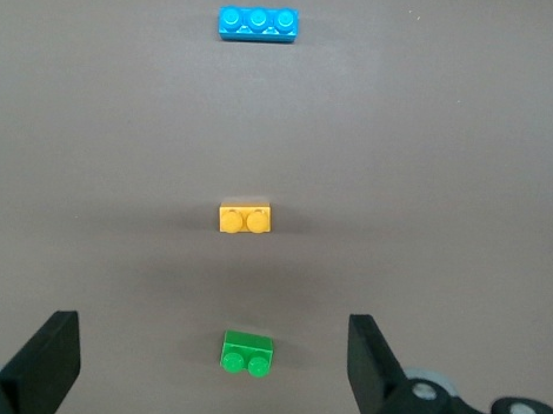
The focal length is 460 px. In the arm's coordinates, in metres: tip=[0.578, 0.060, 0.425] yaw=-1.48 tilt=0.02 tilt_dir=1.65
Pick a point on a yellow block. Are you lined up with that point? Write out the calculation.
Yellow block: at (239, 216)
Where the gripper would land: (245, 169)
Offset right in the picture: about -0.008 m
Offset up in the picture: about -0.052 m
Picture right, in the arm's axes = (cos(yaw), sin(yaw)) = (cos(-1.48), sin(-1.48)) = (0.091, -0.996)
Picture up, in the arm's axes = (-sin(yaw), cos(yaw)) = (0.996, 0.091)
Move = offset right * picture right + offset up * picture up = -0.008 * (0.091, -0.996) + (-0.052) * (0.996, 0.091) = (-0.053, 0.003) m
New position = tip + move = (0.578, 0.060) + (-0.053, 0.003) = (0.525, 0.063) m
Distance to move = sqrt((-0.053)^2 + 0.003^2) = 0.053 m
Lined up (within 0.02 m)? 0.053 >= 0.02, so no
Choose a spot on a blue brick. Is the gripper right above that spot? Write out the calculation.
Blue brick: at (250, 25)
Where the gripper would land: (245, 169)
Offset right in the picture: about 0.010 m
Offset up in the picture: about 0.176 m
Picture right, in the arm's axes = (cos(yaw), sin(yaw)) = (cos(-1.48), sin(-1.48)) = (0.091, -0.996)
Picture up, in the arm's axes = (-sin(yaw), cos(yaw)) = (0.996, 0.091)
Move = offset right * picture right + offset up * picture up = 0.010 * (0.091, -0.996) + 0.176 * (0.996, 0.091) = (0.176, 0.006) m
New position = tip + move = (0.578, 0.060) + (0.176, 0.006) = (0.754, 0.066) m
Distance to move = sqrt(0.176^2 + 0.006^2) = 0.176 m
Lined up (within 0.02 m)? 0.176 >= 0.02, so no
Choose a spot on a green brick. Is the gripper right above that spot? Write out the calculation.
Green brick: at (247, 352)
Where the gripper would land: (245, 169)
Offset right in the picture: about -0.002 m
Offset up in the picture: about -0.224 m
Picture right, in the arm's axes = (cos(yaw), sin(yaw)) = (cos(-1.48), sin(-1.48)) = (0.091, -0.996)
Picture up, in the arm's axes = (-sin(yaw), cos(yaw)) = (0.996, 0.091)
Move = offset right * picture right + offset up * picture up = -0.002 * (0.091, -0.996) + (-0.224) * (0.996, 0.091) = (-0.223, -0.018) m
New position = tip + move = (0.578, 0.060) + (-0.223, -0.018) = (0.355, 0.042) m
Distance to move = sqrt((-0.223)^2 + (-0.018)^2) = 0.224 m
Lined up (within 0.02 m)? 0.224 >= 0.02, so no
